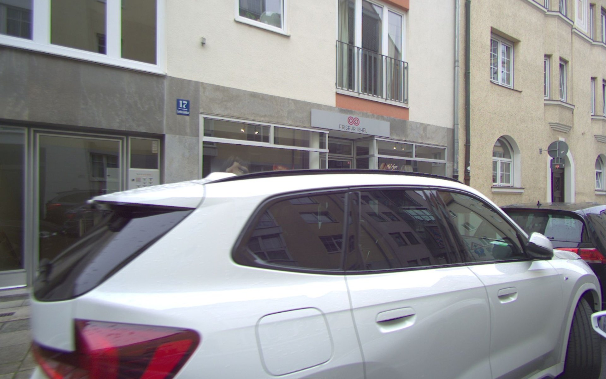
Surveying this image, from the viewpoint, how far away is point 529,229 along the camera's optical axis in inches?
82.0

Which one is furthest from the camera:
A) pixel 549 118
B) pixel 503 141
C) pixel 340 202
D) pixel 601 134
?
pixel 601 134

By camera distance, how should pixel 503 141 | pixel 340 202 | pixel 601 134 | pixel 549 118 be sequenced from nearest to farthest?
pixel 340 202 < pixel 503 141 < pixel 549 118 < pixel 601 134

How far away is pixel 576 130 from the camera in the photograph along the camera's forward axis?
13.1 m

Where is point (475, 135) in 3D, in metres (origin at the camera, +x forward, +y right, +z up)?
(9.33, 5.12, 1.61)

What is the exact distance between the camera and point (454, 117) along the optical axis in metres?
8.56

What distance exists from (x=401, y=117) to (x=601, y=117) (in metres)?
12.8

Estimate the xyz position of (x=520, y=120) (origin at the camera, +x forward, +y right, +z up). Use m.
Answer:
(10.73, 7.43, 2.35)

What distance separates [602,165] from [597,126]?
2167mm

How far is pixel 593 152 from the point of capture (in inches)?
554

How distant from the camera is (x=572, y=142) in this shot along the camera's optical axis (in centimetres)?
1287

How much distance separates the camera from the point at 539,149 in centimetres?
1144

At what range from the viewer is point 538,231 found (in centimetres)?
204

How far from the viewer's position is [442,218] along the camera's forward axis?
1.78 metres

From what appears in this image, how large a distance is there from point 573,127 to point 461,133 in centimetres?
791

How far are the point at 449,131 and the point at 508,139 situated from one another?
3390 mm

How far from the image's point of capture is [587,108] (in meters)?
14.0

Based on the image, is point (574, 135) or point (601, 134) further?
point (601, 134)

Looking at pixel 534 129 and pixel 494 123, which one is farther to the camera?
pixel 534 129

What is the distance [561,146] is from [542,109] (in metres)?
2.00

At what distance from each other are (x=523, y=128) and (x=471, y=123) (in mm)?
3123

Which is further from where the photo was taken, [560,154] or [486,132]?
[560,154]

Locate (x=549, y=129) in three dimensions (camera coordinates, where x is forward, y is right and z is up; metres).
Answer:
(11.81, 9.27, 2.27)
